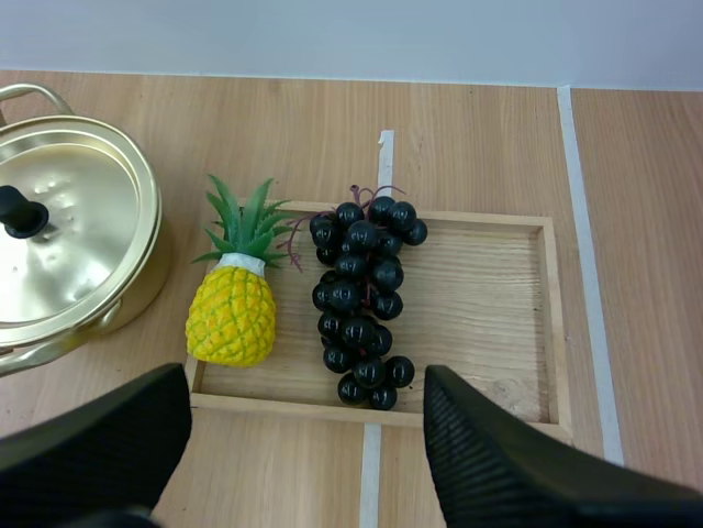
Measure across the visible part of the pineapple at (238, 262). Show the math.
True size: about 11.3 cm
Edges: (224, 365), (248, 200)
Size in pixels = sqrt((248 - 224)^2 + (365 - 200)^2) = 167 px
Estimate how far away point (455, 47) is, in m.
0.370
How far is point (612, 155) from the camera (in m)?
0.371
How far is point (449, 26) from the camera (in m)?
0.351
